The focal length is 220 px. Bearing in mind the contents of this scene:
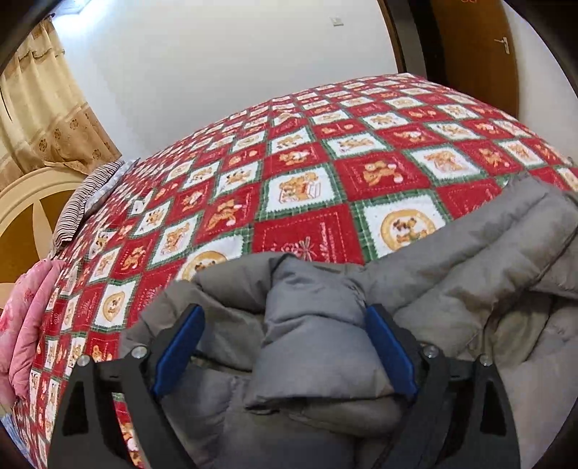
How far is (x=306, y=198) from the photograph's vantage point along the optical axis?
0.740 ft

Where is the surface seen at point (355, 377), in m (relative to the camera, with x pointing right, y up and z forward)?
(0.028, -0.052, 0.073)

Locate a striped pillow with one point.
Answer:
(87, 195)

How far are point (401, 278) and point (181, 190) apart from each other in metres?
0.400

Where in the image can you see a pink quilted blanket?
[25,325]

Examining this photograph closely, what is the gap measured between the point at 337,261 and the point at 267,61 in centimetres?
176.6

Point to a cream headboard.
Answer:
(29, 202)

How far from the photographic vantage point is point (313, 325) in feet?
0.318

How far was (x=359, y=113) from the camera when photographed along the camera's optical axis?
0.380 m

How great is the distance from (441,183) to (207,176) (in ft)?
1.245

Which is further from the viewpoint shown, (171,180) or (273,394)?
(171,180)

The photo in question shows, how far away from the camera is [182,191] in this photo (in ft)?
1.262

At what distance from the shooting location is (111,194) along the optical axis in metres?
0.787

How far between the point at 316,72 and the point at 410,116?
4.865 ft

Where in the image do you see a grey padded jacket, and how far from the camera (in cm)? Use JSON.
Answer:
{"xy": [452, 260], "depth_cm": 11.4}

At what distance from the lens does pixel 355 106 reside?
1.375 feet

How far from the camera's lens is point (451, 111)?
0.940ft

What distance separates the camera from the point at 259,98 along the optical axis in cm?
145.0

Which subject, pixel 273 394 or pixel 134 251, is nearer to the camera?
pixel 273 394

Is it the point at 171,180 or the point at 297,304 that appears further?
the point at 171,180

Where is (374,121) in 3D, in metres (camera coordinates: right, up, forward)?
(0.166, 0.228, 0.333)
